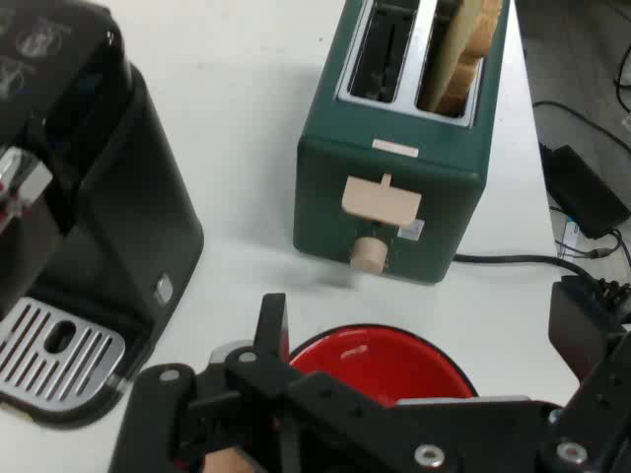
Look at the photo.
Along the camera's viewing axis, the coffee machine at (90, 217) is 34 centimeters out.
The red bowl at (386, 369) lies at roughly 44 centimeters from the camera.
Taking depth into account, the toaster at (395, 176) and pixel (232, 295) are 19 centimeters apart.
